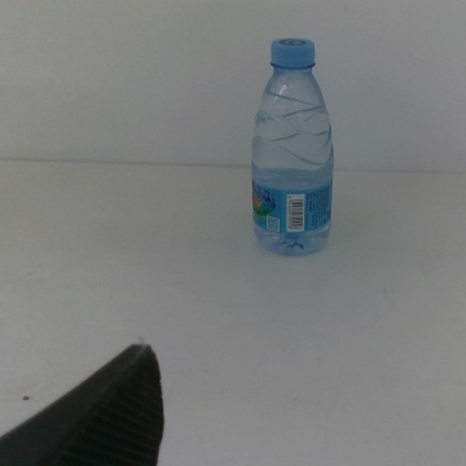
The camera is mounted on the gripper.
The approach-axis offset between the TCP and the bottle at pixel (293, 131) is 335 millimetres.
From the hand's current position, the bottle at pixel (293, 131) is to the left.
